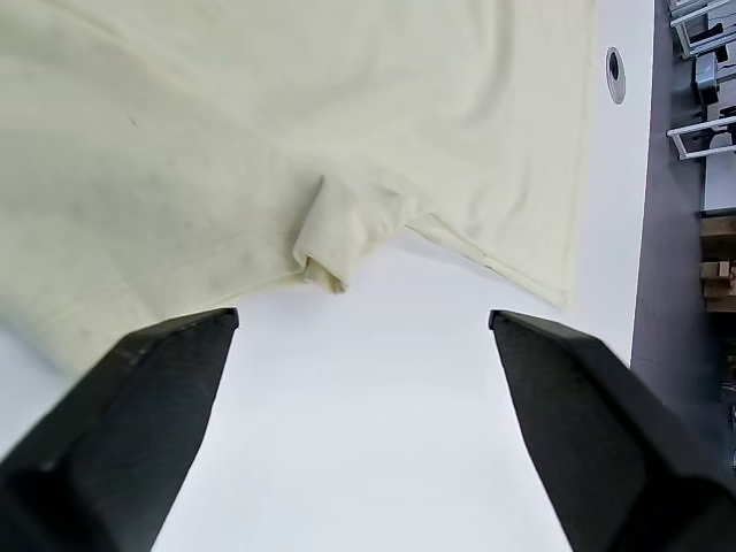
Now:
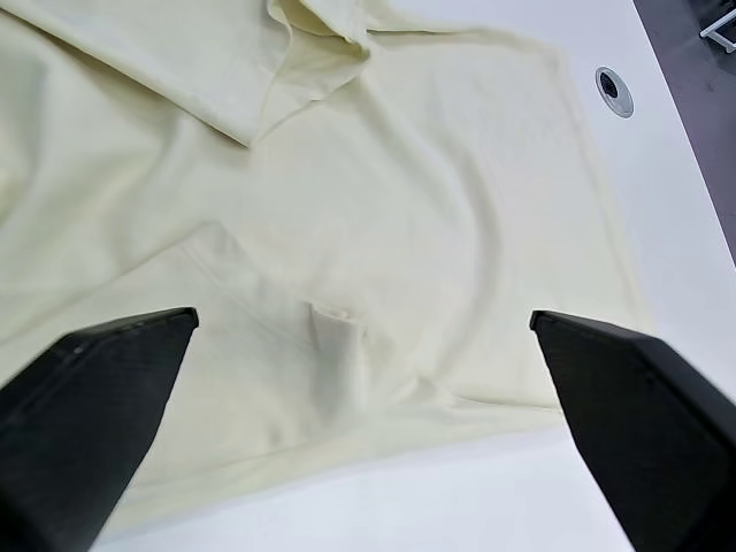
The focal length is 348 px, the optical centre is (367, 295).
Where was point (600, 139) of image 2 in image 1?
[593, 103]
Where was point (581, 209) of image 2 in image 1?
[559, 146]
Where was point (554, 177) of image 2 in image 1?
[551, 103]
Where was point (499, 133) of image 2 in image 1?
[525, 27]
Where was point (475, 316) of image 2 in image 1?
[448, 166]
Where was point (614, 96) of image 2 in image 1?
[615, 77]
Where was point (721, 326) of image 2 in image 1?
[613, 310]
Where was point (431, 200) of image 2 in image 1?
[450, 34]
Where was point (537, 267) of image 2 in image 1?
[511, 165]
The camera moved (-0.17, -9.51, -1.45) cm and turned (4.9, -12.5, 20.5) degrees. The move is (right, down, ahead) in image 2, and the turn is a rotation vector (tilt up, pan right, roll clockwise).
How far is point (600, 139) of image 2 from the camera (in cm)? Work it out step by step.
In image 1: (593, 103)
Lens distortion: small
Corrected for the turn = (593, 103) rotated by (-4.9, 12.5, -20.5) degrees = (609, 27)
Parallax in y = 27 - 139 = -112 px
Pixels from centre = 27 - 295 = -268 px
Depth = (focal length × move down - pixels from centre × move ahead) / parallax = (348 × (-9.51) - (-268) × (-1.45)) / (-112) = (-3309.48 - 388.6) / (-112) = -3698.08 / (-112) = 33.0 cm
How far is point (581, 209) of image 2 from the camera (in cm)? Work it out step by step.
In image 1: (559, 146)
Lens distortion: small
Corrected for the turn = (559, 146) rotated by (-4.9, 12.5, -20.5) degrees = (590, 86)
Parallax in y = 86 - 209 = -123 px
Pixels from centre = 86 - 295 = -209 px
Depth = (focal length × move down - pixels from centre × move ahead) / parallax = (348 × (-9.51) - (-209) × (-1.45)) / (-123) = (-3309.48 - 303.05) / (-123) = -3612.53 / (-123) = 29.4 cm
